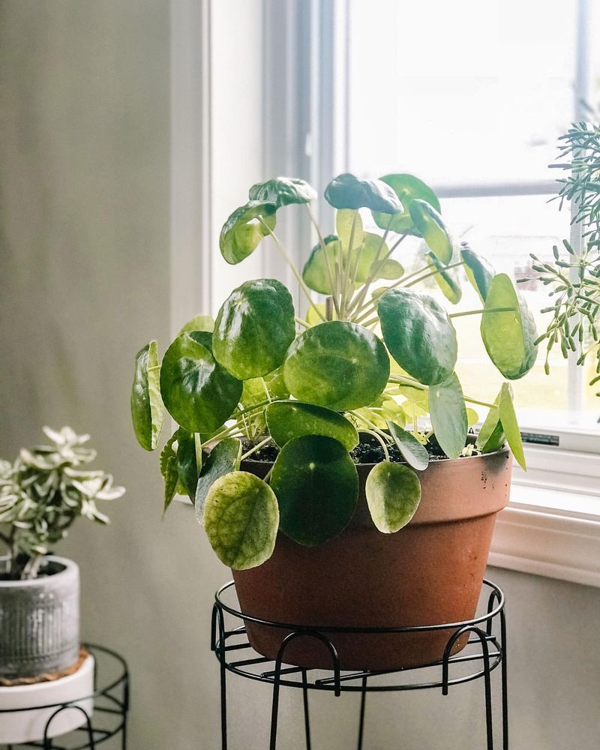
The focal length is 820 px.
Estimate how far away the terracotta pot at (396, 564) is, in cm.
76.3
